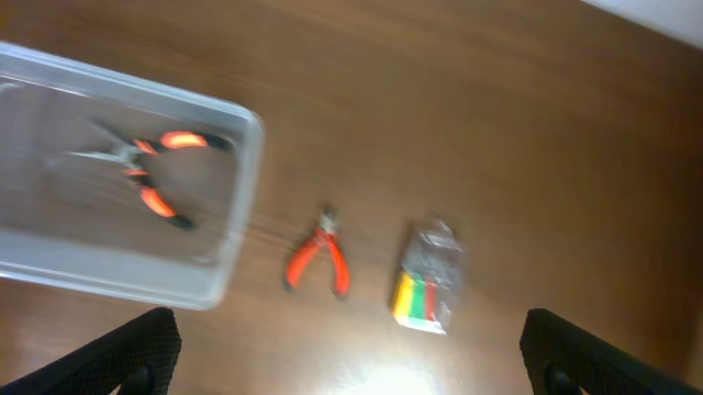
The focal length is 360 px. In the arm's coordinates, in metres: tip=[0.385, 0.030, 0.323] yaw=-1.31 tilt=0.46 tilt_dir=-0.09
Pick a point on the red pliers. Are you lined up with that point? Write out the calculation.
Red pliers: pixel (325, 230)
Spot straight below the gripper: (301, 226)
Gap right in the image ≈ 0.029 m
Gap up in the image ≈ -0.005 m
Image right, in the arm's axes = (cos(yaw), sin(yaw)) = (cos(-1.31), sin(-1.31)) = (0.258, -0.966)
Image up, in the arm's axes = (-sin(yaw), cos(yaw)) = (0.966, 0.258)
Move = gap right × image right + gap up × image up = 0.029 × (0.258, -0.966) + (-0.005) × (0.966, 0.258) = (0.003, -0.029) m
Target = tip + move = (0.385, 0.030) + (0.003, -0.029) = (0.388, 0.001) m
Length of the move = √(0.003² + (-0.029)²) = 0.029 m
Lined up (within 0.02 m)? 0.029 ≥ 0.02, so no
